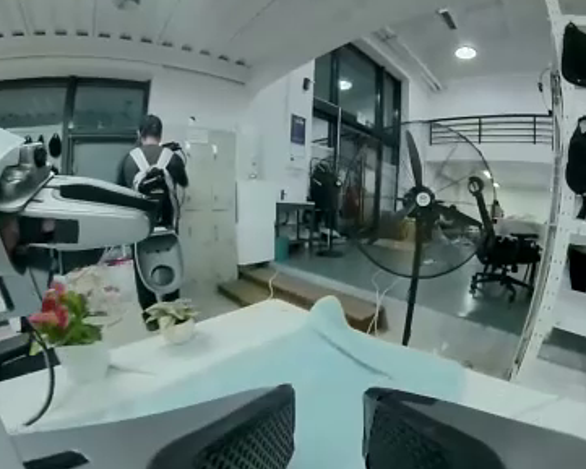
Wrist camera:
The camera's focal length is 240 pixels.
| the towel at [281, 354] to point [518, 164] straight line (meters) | 7.1 |
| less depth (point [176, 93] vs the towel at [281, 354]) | towel at [281, 354] |
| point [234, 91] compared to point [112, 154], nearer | point [112, 154] |
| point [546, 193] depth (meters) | 4.0 |
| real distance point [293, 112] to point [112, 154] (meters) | 2.5 |
